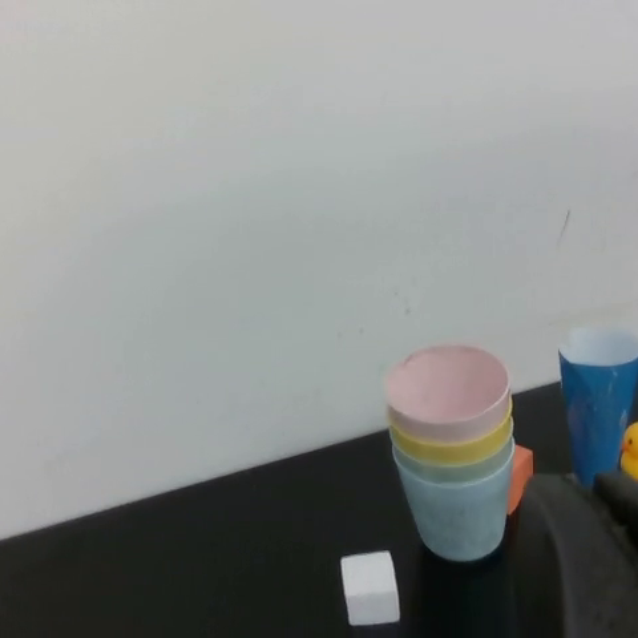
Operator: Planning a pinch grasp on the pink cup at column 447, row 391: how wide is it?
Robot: 7.5 centimeters
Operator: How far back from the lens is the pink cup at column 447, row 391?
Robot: 53.6 centimeters
